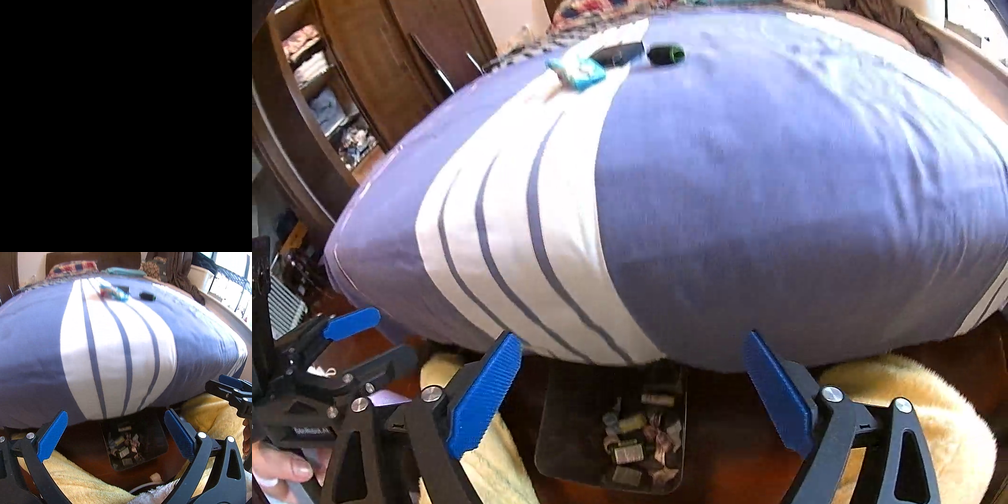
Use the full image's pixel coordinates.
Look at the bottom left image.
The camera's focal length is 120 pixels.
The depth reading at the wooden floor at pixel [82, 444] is 46.7 centimeters.
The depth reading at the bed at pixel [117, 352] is 17.8 centimeters.
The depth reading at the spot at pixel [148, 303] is 28.8 centimeters.
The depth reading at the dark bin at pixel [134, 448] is 49.5 centimeters.
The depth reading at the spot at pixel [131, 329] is 18.8 centimeters.
